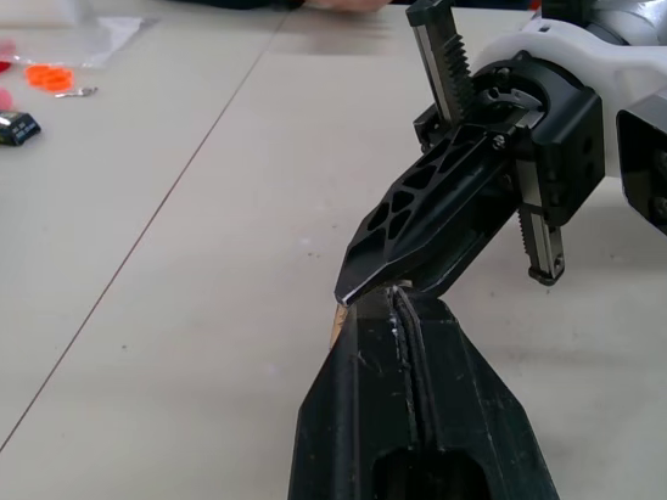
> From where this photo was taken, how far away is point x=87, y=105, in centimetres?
40.5 centimetres
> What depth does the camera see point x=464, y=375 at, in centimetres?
6.6 centimetres
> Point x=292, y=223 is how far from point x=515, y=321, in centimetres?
13.9 centimetres
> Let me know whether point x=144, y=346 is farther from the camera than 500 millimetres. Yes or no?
no
